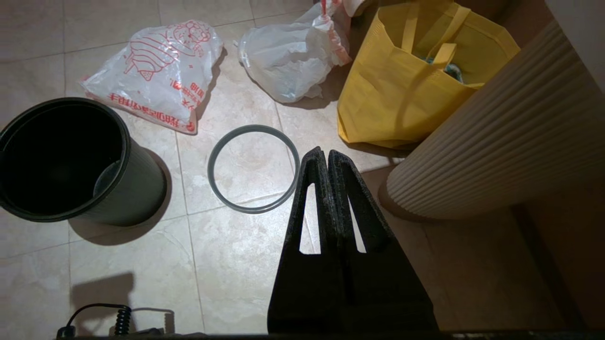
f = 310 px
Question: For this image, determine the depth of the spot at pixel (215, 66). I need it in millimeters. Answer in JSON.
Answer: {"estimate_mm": 956}

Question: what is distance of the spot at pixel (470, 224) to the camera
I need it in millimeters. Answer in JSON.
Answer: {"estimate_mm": 836}

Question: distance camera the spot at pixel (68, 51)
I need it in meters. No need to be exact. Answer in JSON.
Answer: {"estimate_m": 0.96}

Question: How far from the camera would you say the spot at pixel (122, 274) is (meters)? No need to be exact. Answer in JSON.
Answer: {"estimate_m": 0.76}

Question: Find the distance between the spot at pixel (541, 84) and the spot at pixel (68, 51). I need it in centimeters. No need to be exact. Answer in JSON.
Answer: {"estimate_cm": 122}

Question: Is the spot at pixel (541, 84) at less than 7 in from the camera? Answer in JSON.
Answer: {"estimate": false}

